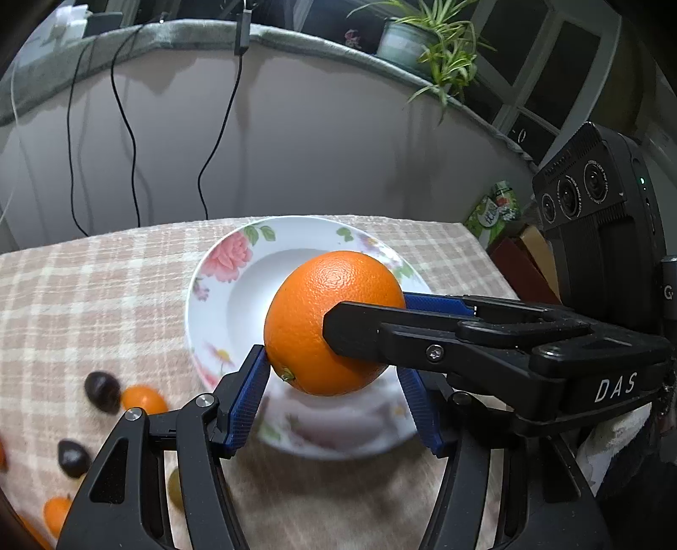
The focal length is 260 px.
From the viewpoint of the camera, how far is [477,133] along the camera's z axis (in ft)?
1.537

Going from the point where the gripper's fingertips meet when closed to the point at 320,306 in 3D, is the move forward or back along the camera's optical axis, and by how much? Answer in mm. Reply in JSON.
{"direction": "back", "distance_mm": 33}

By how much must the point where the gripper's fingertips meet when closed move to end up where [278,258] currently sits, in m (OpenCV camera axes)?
(-0.042, -0.052, 0.063)

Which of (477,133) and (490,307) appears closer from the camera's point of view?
(490,307)

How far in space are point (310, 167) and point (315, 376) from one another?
0.395 metres

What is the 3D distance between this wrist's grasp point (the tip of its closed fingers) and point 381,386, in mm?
53

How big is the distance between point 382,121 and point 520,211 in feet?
1.758

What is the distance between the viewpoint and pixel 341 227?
21.9 cm

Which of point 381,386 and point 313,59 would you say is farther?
point 313,59

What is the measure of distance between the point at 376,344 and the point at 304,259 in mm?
133

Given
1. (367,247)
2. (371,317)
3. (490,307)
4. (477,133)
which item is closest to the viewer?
(371,317)

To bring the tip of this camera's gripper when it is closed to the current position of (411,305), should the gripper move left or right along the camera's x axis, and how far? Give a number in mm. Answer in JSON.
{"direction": "right", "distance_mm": 44}

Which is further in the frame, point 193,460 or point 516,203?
point 516,203

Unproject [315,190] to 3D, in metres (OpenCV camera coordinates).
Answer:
(-0.033, -0.167, 0.460)

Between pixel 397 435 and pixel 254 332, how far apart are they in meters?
0.106

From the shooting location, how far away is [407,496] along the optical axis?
117 mm

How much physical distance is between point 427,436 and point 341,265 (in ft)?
0.245

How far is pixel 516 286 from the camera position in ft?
2.165

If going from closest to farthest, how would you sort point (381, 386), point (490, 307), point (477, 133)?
point (490, 307)
point (381, 386)
point (477, 133)

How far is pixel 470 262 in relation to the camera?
12.93 inches

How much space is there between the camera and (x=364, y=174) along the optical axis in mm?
473

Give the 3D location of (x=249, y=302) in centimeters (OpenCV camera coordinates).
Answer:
(-5.6, 1.4, 16.6)

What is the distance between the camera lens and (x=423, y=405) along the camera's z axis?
0.077 m

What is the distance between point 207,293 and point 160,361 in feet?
0.179

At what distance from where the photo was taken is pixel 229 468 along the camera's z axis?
4.18 inches

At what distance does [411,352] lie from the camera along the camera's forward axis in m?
0.072

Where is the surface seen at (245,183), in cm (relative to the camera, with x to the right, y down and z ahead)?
(-14.4, -16.0, 38.9)
